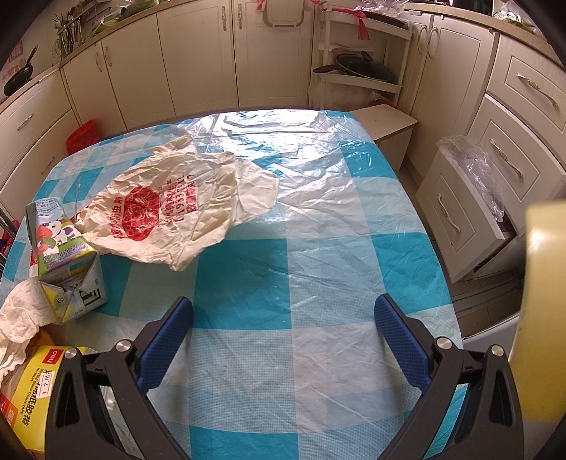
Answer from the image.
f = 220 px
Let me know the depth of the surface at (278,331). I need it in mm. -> ~103 millimeters.
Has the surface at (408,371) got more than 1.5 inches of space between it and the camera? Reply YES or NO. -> YES.
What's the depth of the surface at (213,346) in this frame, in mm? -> ~97 millimeters.
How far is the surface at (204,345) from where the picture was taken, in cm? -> ~10 centimeters.
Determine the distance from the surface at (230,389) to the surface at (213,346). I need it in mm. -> ~24 millimeters.
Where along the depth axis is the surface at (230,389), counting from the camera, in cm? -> ~8 centimeters.
